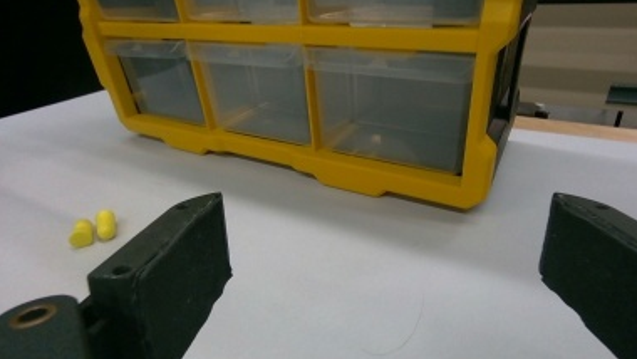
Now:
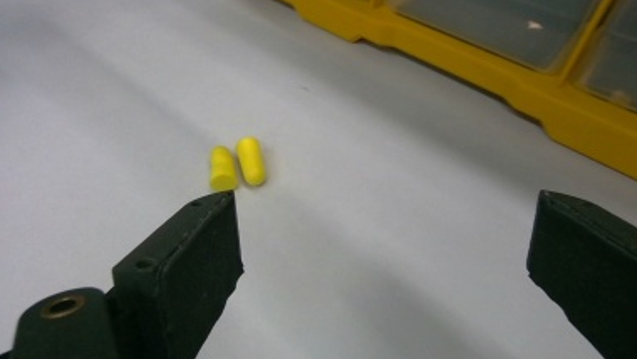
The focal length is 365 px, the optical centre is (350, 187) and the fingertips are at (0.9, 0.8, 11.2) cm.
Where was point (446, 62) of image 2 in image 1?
[256, 153]
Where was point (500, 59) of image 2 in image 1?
[283, 143]
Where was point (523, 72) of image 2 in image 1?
[297, 148]
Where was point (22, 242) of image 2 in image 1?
out of view
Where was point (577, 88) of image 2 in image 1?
[326, 149]
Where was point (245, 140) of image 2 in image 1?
[103, 211]
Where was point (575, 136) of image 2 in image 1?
[333, 178]
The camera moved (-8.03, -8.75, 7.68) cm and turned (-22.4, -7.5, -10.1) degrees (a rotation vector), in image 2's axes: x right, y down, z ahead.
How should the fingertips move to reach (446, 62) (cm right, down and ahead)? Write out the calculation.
Same point in image 1: (256, 153)
Lens distortion: small
Without the rotation = (256, 153) rotated by (22.4, 7.5, 10.1) degrees = (319, -16)
Disparity in x = 319 − 446 = -127 px
Pixels from centre = 319 − 350 = -31 px
Depth = (focal length × move right − pixels from centre × move ahead) ÷ disparity = (365 × (-8.03) − (-31) × 7.68) ÷ (-127) = (-2930.95 − (-238.08)) ÷ (-127) = -2692.87 ÷ (-127) = 21.2 cm
Right of the camera = (x − centre x) × depth ÷ focal length = (446 − 350) × 21.2 ÷ 365 = 5.6 cm
Down from the camera = (y − centre y) × depth ÷ focal length = (62 − 187) × 21.2 ÷ 365 = -7.3 cm
Offset = (right, down, depth) − fingertips = (5.6, -7.3, 21.2) − (0.9, 0.8, 11.2) = (4.7, -8.1, 10.0) cm
Between the fingers? no
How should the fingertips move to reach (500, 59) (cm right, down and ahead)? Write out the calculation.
Same point in image 1: (283, 143)
Lens distortion: small
Without the rotation = (283, 143) rotated by (22.4, 7.5, 10.1) degrees = (349, -24)
Disparity in x = 349 − 500 = -151 px
Pixels from centre = 349 − 350 = -1 px
Depth = (focal length × move right − pixels from centre × move ahead) ÷ disparity = (365 × (-8.03) − (-1) × 7.68) ÷ (-151) = (-2930.95 − (-7.68)) ÷ (-151) = -2923.27 ÷ (-151) = 19.4 cm
Right of the camera = (x − centre x) × depth ÷ focal length = (500 − 350) × 19.4 ÷ 365 = 8.0 cm
Down from the camera = (y − centre y) × depth ÷ focal length = (59 − 187) × 19.4 ÷ 365 = -6.8 cm
Offset = (right, down, depth) − fingertips = (8.0, -6.8, 19.4) − (0.9, 0.8, 11.2) = (7.1, -7.6, 8.2) cm
Between the fingers? no
